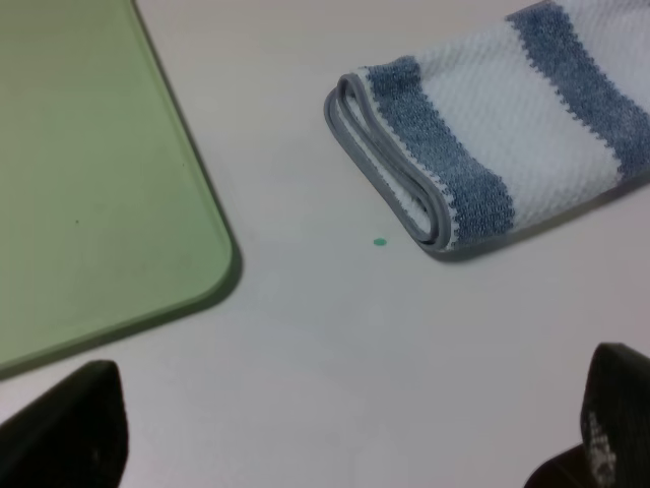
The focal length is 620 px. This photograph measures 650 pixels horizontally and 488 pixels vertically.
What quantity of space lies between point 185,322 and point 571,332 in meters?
0.235

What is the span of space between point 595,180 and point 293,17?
270 millimetres

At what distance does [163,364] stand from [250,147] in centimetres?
16.6

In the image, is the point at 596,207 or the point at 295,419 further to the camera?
the point at 596,207

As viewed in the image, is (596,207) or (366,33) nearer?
(596,207)

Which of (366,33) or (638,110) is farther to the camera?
(366,33)

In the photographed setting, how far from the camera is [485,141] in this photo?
0.425 meters

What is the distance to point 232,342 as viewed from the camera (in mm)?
367

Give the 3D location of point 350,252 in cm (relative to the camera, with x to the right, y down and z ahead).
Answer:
(1.8, 0.8, 40.3)

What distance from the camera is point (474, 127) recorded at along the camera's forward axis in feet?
1.416

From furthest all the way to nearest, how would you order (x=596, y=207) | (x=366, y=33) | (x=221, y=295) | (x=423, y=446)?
(x=366, y=33)
(x=596, y=207)
(x=221, y=295)
(x=423, y=446)

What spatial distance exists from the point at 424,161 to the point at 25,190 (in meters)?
0.260

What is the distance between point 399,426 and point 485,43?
28.5 centimetres

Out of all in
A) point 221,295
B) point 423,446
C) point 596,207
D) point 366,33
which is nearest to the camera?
point 423,446

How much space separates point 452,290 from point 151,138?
23.1 centimetres

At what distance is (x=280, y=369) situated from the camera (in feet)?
1.181

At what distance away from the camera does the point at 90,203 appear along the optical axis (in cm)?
40.6

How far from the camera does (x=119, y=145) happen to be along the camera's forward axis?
0.431 m

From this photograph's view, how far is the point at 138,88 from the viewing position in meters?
0.459

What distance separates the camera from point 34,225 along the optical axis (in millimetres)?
396

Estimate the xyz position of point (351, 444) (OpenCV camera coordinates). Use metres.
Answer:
(0.015, 0.112, 0.340)

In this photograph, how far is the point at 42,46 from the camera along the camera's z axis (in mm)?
476

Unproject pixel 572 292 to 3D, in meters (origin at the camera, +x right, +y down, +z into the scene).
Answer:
(0.158, 0.033, 0.397)
